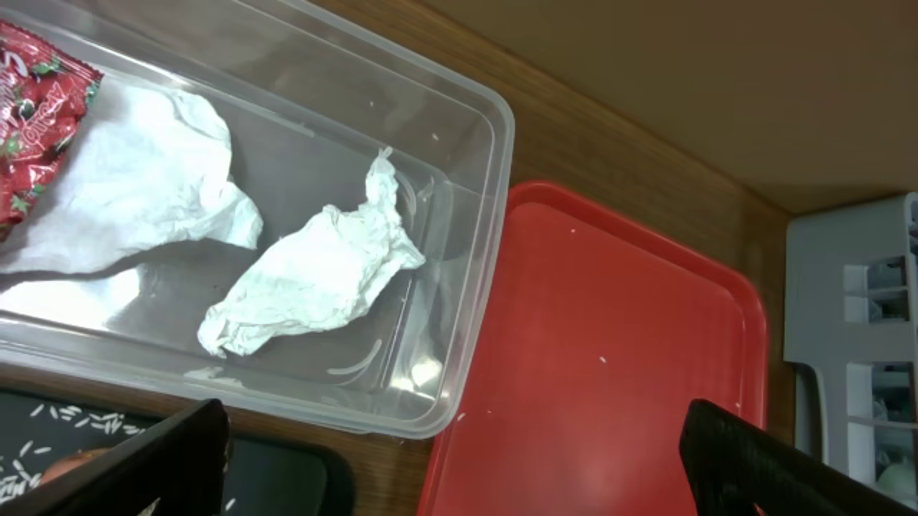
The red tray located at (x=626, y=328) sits 12.8 inches from the gripper's fingertips.
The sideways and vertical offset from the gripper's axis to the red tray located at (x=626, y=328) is 5.5 inches to the right and 5.9 inches down.
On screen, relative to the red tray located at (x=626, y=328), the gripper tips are lower.
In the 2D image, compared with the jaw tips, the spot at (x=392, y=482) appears lower.
